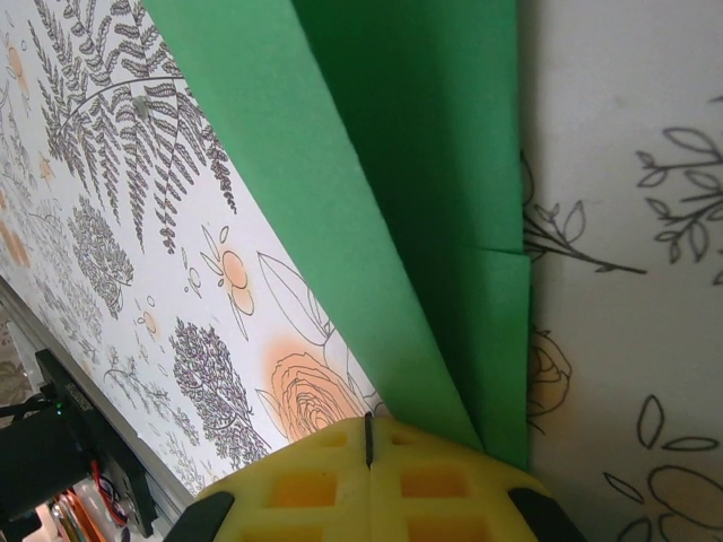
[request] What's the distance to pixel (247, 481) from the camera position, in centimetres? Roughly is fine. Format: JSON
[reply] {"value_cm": 7}
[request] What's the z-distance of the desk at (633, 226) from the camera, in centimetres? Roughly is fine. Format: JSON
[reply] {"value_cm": 5}
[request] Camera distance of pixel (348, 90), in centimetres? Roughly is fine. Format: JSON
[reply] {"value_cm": 6}
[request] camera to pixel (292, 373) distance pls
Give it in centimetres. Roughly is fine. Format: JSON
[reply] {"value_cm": 11}
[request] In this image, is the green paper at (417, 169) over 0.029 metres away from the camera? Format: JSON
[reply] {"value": true}
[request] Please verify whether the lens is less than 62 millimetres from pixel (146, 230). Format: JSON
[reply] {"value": false}
